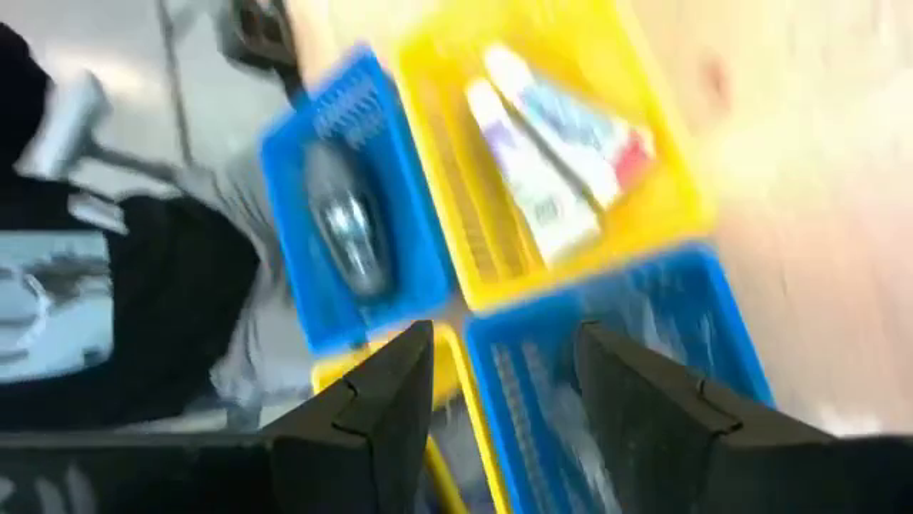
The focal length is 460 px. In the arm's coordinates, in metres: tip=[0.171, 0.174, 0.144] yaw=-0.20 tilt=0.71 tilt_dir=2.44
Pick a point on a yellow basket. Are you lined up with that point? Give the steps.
Yellow basket: at (575, 36)
Going straight down, the gripper lands at: (643, 296)
Error right in the image ≈ -0.045 m
Error up in the image ≈ 0.133 m
Image right, in the arm's axes = (cos(yaw), sin(yaw)) = (cos(-0.20), sin(-0.20)) = (0.980, -0.199)
Image up, in the arm's axes = (-sin(yaw), cos(yaw)) = (0.199, 0.980)
Move = error right · image right + error up · image up = -0.045 · (0.980, -0.199) + 0.133 · (0.199, 0.980) = (-0.018, 0.139) m
New position = tip + move = (0.171, 0.174) + (-0.018, 0.139) = (0.153, 0.313) m
Length of the move = √((-0.018)² + 0.139²) = 0.140 m
Lined up (within 0.02 m)? 0.140 ≥ 0.02, so no
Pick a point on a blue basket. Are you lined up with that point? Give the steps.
Blue basket: at (350, 113)
Going straight down, the gripper lands at: (643, 296)
Error right in the image ≈ -0.182 m
Error up in the image ≈ 0.106 m
Image right, in the arm's axes = (cos(yaw), sin(yaw)) = (cos(-0.20), sin(-0.20)) = (0.980, -0.199)
Image up, in the arm's axes = (-sin(yaw), cos(yaw)) = (0.199, 0.980)
Move = error right · image right + error up · image up = -0.182 · (0.980, -0.199) + 0.106 · (0.199, 0.980) = (-0.157, 0.140) m
New position = tip + move = (0.171, 0.174) + (-0.157, 0.140) = (0.014, 0.314) m
Length of the move = √((-0.157)² + 0.140²) = 0.210 m
Lined up (within 0.02 m)? 0.210 ≥ 0.02, so no
